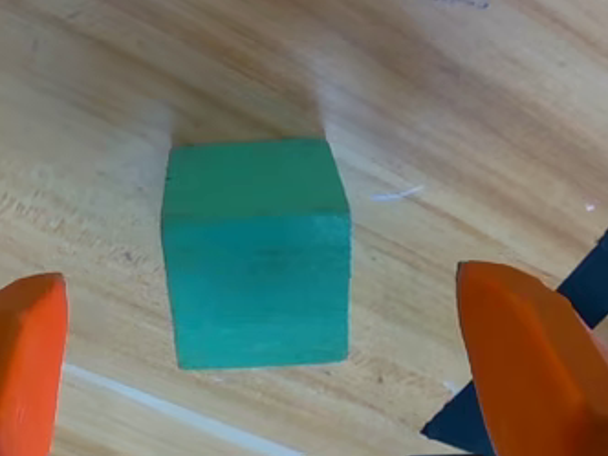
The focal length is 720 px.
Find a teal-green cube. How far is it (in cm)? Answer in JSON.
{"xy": [253, 211], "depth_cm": 15.3}
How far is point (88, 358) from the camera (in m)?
0.22
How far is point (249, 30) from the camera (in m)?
0.17
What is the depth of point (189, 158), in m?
0.18
